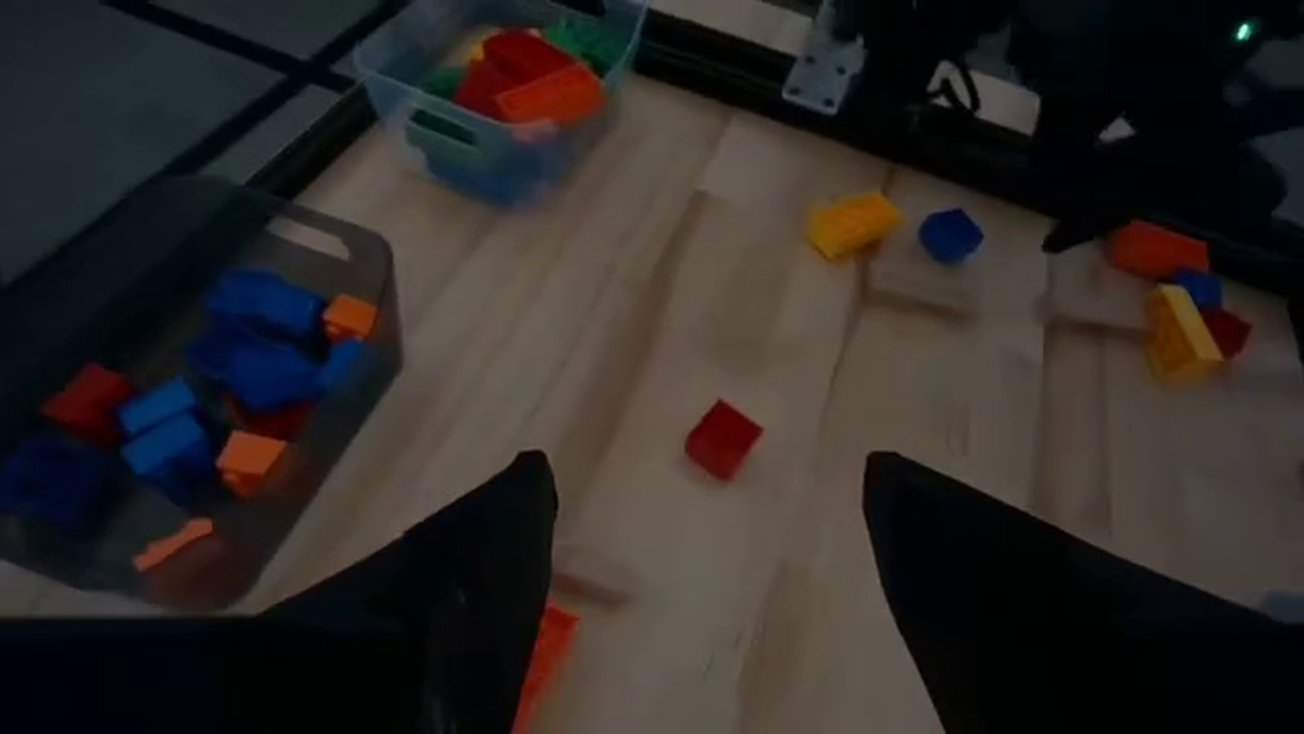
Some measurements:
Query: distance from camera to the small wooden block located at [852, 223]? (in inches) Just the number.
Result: 19.0
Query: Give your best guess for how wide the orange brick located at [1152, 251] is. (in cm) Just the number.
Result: 4.1
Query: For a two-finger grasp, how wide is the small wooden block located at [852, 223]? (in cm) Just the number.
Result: 3.9
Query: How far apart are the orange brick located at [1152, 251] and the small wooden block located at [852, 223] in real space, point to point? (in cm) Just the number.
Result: 24.8
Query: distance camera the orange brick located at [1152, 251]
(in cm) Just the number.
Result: 51.2
